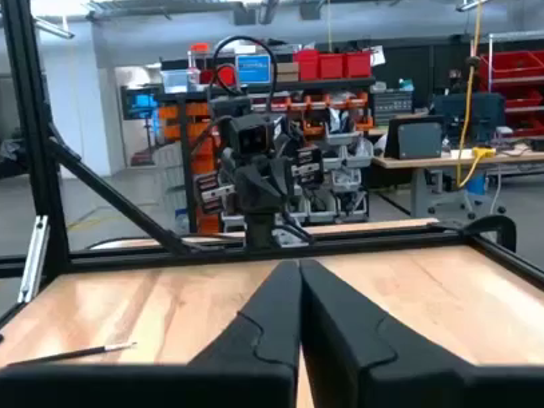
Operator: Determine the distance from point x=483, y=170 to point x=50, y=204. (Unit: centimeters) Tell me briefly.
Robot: The 3D distance between point x=483, y=170 and point x=50, y=204 comes to 223.7 cm.
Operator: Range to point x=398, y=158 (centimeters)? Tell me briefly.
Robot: The range from the camera to point x=398, y=158 is 231.3 cm.
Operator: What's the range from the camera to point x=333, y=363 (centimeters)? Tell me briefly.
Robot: Point x=333, y=363 lies at roughly 7.2 cm from the camera.
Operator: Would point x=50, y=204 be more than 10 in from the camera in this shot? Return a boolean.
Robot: True
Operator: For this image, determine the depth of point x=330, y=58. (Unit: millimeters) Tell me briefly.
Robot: From the viewpoint of this photo, point x=330, y=58 is 2210 mm away.
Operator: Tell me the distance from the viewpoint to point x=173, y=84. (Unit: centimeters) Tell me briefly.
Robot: The estimated depth of point x=173, y=84 from the camera is 265.4 cm.
